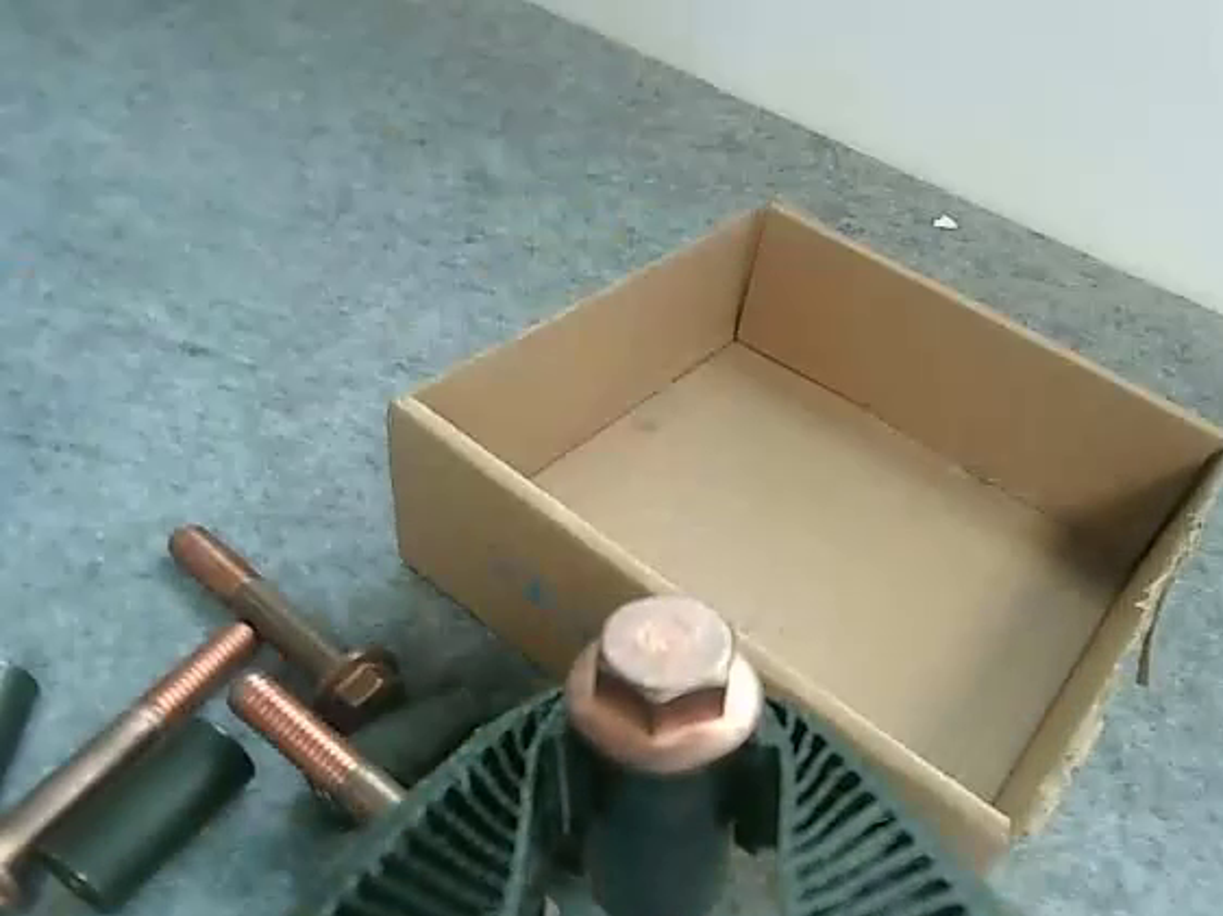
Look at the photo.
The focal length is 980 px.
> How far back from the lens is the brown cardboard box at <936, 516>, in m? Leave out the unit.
0.298
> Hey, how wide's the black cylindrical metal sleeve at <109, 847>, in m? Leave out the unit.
0.018
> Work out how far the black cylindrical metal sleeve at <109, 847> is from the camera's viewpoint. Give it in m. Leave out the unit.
0.177
